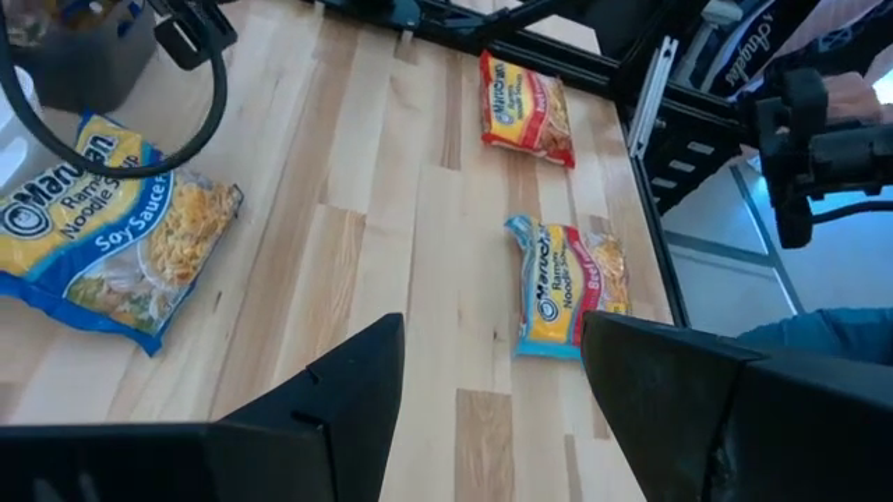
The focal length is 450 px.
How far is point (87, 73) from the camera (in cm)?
33.7
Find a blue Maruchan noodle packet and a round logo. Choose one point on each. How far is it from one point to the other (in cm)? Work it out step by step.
Blue Maruchan noodle packet: pixel (109, 239), depth ≈ 27.3 cm
Round logo: pixel (25, 221), depth ≈ 25.2 cm
Offset in the image plane ≈ 3.3 cm
Depth offset = 27.3 − 25.2 = 2.1 cm
Straight-line distance = √(offset in the image plane² + depth offset²) = √(3.3² + 2.1²) = 3.9 cm
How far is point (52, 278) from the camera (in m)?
0.26
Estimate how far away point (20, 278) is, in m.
0.25
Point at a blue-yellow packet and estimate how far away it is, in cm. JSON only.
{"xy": [572, 265], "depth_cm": 40.5}
